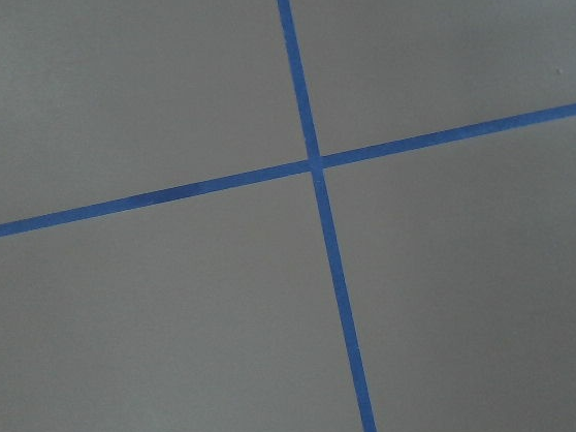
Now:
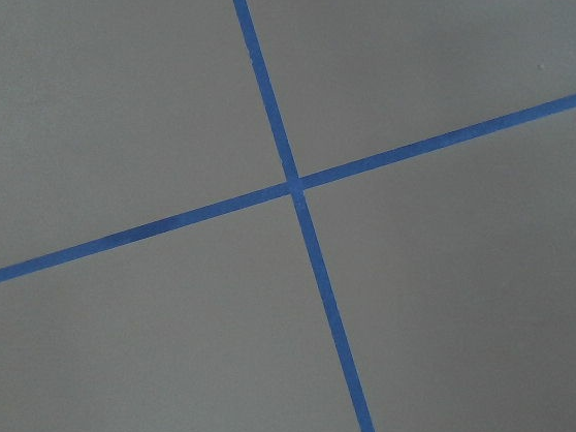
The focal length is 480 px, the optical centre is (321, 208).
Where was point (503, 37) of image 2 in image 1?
[526, 40]
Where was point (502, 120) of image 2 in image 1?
[518, 119]
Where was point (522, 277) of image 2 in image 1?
[523, 269]
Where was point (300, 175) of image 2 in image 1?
[322, 154]
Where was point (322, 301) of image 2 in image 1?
[332, 275]
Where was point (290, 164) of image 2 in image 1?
[313, 143]
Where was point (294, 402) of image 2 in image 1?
[297, 368]
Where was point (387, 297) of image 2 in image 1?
[394, 277]
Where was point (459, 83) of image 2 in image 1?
[481, 80]
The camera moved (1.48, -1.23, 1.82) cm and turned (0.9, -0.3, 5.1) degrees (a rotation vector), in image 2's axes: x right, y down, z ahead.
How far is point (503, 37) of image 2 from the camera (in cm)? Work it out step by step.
In image 1: (526, 40)
Lens distortion: small
Corrected for the turn = (526, 40) rotated by (-0.9, 0.3, -5.1) degrees = (512, 30)
Disparity in x = 512 - 503 = 9 px, too small to triangulate
Estimated depth ≈ 36.9 cm
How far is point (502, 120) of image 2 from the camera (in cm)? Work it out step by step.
In image 1: (518, 119)
Lens distortion: small
Corrected for the turn = (518, 119) rotated by (-0.9, 0.3, -5.1) degrees = (512, 109)
Disparity in y = 109 - 120 = -11 px
Pixels from centre = 109 - 208 = -99 px
Depth = (focal length × move down - pixels from centre × move ahead) / disparity = (480 × (-1.23) - (-99) × 1.82) / (-11) = (-590.4 - (-180.18)) / (-11) = -410.22 / (-11) = 37.3 cm
